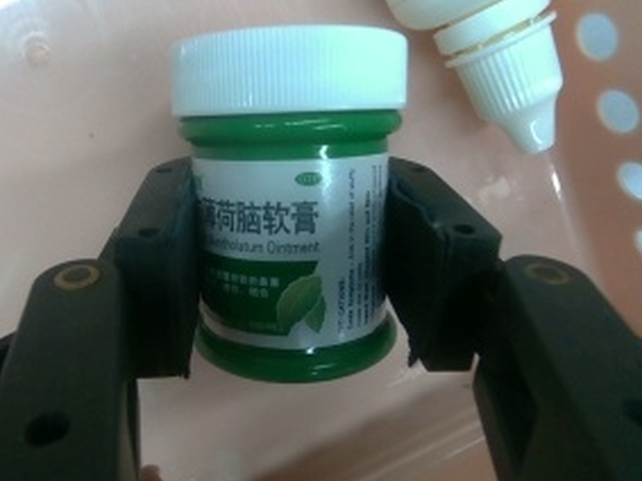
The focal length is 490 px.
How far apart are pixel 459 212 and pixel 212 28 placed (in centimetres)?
6.2

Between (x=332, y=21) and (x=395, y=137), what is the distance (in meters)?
0.029

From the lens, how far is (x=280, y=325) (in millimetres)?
85

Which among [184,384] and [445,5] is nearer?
[445,5]

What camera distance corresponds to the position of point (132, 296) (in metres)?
0.074

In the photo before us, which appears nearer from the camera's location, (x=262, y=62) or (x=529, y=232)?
(x=262, y=62)

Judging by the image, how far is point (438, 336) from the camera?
0.081 m

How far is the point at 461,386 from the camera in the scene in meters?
0.133

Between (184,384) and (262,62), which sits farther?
(184,384)

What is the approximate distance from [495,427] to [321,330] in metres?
0.030

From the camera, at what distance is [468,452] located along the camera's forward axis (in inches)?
5.31

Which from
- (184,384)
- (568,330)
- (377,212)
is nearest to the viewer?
(568,330)

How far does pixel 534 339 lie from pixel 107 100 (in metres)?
0.089

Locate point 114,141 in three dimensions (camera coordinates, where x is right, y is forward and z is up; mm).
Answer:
(-44, 100, 21)

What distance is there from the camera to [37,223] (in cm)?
10.0

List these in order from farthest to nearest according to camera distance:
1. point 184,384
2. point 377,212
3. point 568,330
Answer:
1. point 184,384
2. point 377,212
3. point 568,330

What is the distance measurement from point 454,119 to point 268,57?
0.059 m

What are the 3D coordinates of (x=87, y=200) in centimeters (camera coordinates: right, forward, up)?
(-5.1, 10.2, 0.9)

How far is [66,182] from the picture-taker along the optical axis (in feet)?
0.327

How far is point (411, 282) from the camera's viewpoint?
86 mm

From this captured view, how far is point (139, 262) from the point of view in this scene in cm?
7.2

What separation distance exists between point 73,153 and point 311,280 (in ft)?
0.193

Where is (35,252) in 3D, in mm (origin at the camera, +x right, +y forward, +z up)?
(-63, 101, -3)
